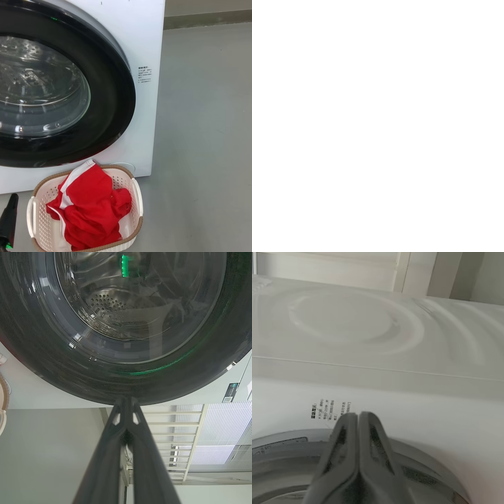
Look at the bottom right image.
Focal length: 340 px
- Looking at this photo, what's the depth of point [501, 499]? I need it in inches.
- About 20.6 in.
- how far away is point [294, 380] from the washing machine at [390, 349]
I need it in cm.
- About 15.0 cm.
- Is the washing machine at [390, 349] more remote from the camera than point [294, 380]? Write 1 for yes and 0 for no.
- 1
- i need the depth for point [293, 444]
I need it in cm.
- About 39.4 cm.
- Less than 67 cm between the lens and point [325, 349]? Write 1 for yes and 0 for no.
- 1
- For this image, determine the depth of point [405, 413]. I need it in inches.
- About 16.8 in.
